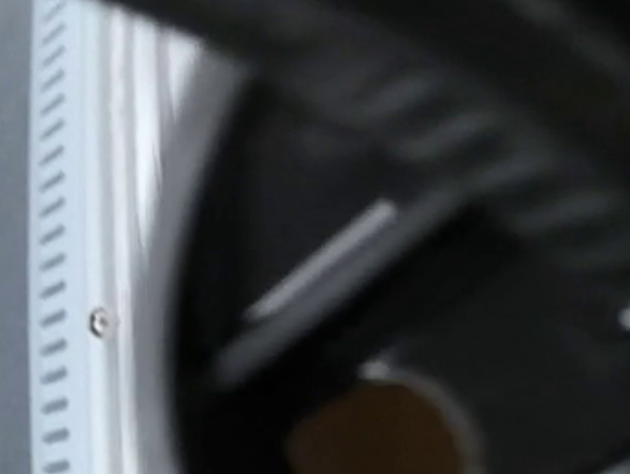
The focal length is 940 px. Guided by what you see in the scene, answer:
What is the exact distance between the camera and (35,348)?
1.128 feet

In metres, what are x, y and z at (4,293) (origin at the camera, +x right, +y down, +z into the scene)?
(-0.126, 0.022, 0.368)

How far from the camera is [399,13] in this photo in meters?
0.051

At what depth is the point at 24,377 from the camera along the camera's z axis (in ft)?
1.136

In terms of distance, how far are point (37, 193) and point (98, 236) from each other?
0.169ft

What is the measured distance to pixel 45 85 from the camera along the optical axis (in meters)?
0.373

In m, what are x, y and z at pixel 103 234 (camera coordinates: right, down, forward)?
(-0.074, -0.001, 0.323)

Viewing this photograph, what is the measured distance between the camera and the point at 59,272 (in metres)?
0.339

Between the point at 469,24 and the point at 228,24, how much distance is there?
1.3 cm

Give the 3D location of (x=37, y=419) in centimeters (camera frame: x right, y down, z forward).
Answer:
(-10.3, 6.7, 33.4)

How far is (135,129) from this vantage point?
32.2 centimetres

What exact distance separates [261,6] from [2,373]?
33.7cm

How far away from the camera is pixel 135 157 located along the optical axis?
319mm

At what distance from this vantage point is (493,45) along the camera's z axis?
51mm

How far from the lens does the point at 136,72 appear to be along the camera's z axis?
32.7 centimetres
